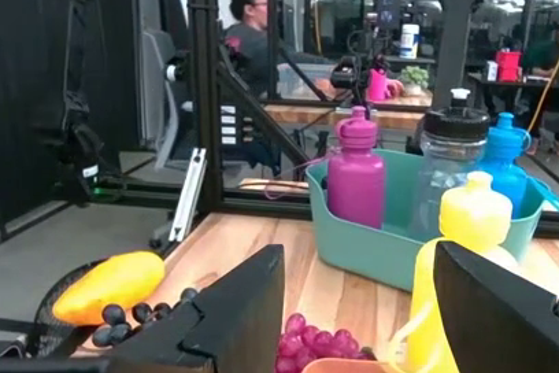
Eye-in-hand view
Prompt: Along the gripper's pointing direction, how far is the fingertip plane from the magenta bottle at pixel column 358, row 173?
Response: 16.0in

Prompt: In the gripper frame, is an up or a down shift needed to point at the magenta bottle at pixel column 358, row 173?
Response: down

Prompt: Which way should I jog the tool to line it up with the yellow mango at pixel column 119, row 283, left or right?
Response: left

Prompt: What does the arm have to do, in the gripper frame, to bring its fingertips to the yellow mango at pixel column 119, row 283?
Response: 8.7in left; 7.5in down; 11.5in forward

